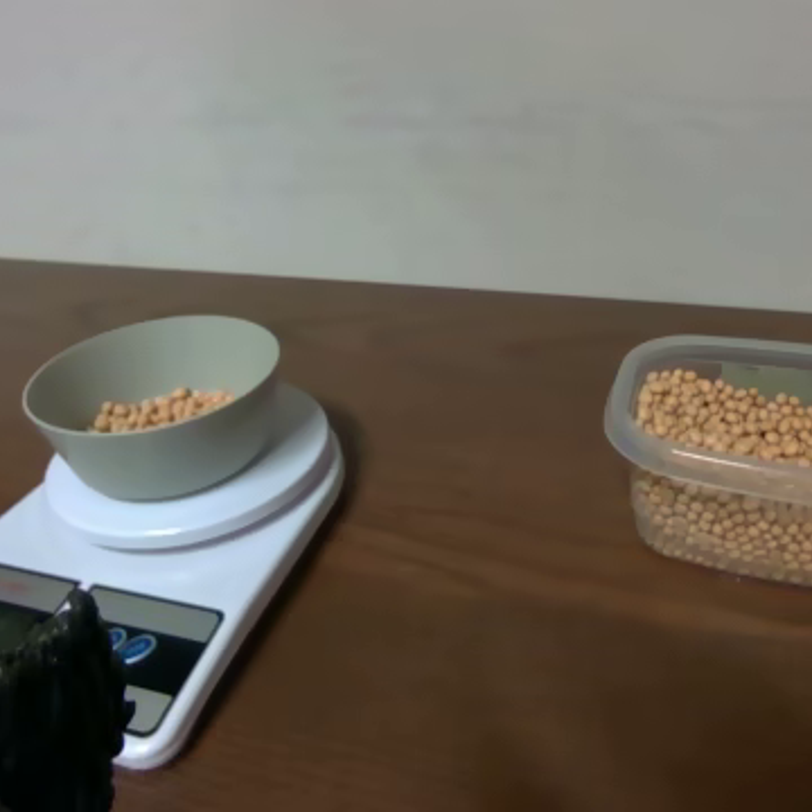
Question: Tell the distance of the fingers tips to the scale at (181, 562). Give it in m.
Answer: 0.267 m

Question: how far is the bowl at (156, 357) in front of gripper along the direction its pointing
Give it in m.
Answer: 0.306 m

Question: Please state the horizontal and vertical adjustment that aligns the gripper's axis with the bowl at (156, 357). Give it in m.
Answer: left by 0.172 m, down by 0.074 m

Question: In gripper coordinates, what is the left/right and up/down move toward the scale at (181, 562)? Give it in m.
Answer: left by 0.127 m, down by 0.131 m

